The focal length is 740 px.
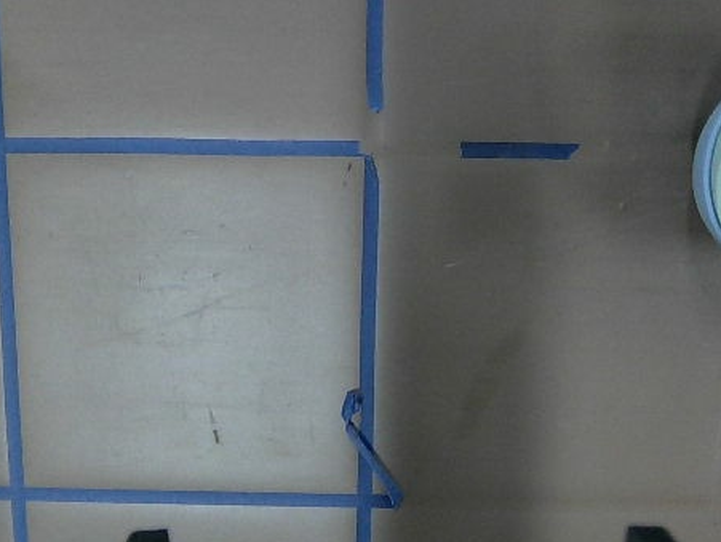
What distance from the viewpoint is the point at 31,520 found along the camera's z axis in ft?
1.687

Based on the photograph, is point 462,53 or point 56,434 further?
point 56,434

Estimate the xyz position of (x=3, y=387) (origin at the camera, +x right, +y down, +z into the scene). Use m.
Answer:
(-0.242, 0.079, 0.498)

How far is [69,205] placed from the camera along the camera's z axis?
47.7 cm

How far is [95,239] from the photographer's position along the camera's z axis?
0.480 m

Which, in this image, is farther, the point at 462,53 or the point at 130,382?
the point at 130,382

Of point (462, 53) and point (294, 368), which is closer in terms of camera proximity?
point (462, 53)

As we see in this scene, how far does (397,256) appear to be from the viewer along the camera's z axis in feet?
1.580

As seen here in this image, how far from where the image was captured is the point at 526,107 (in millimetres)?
466

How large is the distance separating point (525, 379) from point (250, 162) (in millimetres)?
231

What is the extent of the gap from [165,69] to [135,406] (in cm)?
22.4

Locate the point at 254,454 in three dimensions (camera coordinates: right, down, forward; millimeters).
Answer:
(-72, 126, 505)

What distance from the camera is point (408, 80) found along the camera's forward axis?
46.3 centimetres

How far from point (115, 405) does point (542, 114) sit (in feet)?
1.116

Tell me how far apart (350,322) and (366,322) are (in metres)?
0.011

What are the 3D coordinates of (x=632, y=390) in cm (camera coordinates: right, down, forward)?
(18.1, 8.0, 49.6)

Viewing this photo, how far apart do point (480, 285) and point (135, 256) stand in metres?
0.227

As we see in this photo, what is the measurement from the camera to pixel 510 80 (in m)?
0.463

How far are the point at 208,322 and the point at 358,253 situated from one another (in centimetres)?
11.0

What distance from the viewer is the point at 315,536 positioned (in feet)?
1.688

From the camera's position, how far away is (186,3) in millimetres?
456
